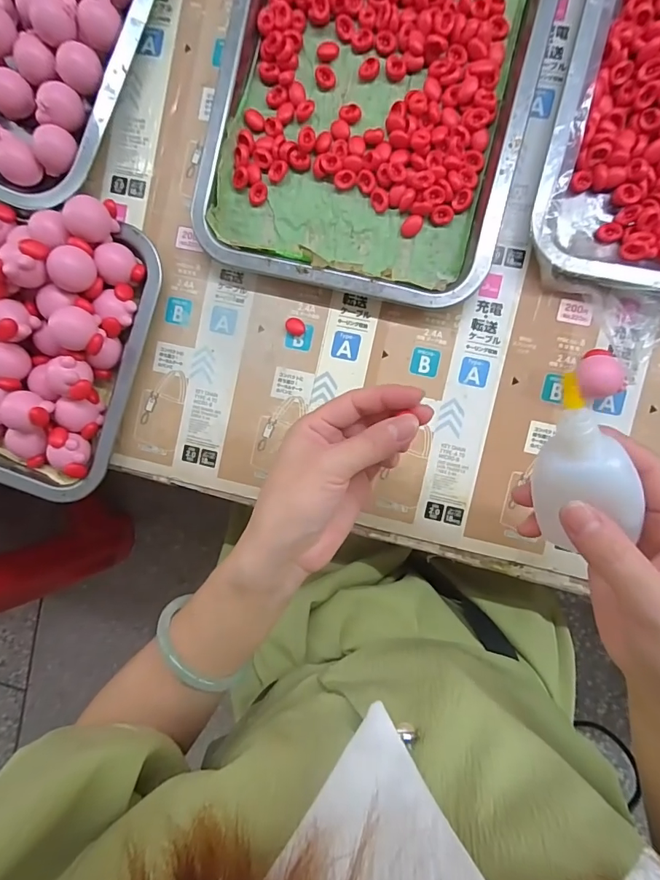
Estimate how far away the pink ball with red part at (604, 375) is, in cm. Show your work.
Endpoints: (600, 349), (600, 399)
Actual size ≈ 3.5 cm
Size in the image = 399 - 349 = 50 px
Focal length ≈ 440 px
Distance = focal length · actual size / size in the image = 440 · 3.5 / 50 = 30.8 cm
